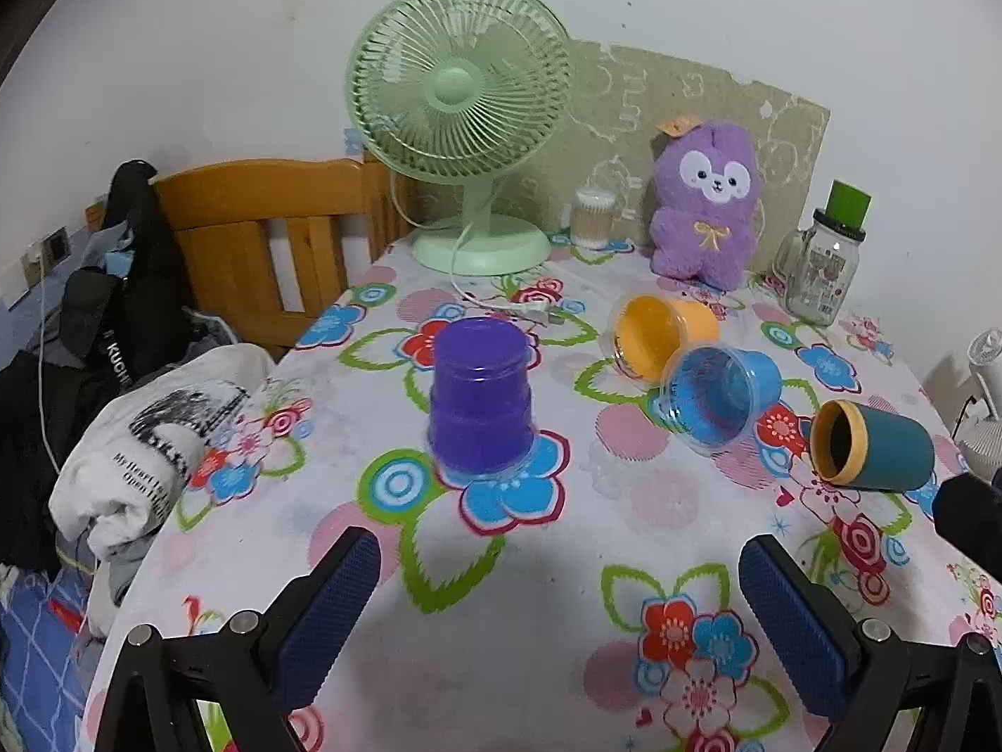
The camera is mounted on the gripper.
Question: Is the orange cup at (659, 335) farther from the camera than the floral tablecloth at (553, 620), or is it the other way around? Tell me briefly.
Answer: The orange cup is deeper.

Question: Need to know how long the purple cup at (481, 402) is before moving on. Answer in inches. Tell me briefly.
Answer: Probably 3.9 inches.

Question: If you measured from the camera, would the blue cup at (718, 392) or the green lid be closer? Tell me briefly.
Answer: That's the blue cup.

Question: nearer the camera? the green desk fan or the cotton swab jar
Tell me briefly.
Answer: That's the green desk fan.

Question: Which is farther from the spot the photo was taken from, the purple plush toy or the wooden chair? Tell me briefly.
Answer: That's the wooden chair.

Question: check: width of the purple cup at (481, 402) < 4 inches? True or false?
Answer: true

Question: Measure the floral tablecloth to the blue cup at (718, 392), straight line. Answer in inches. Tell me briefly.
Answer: Approximately 8.4 inches.

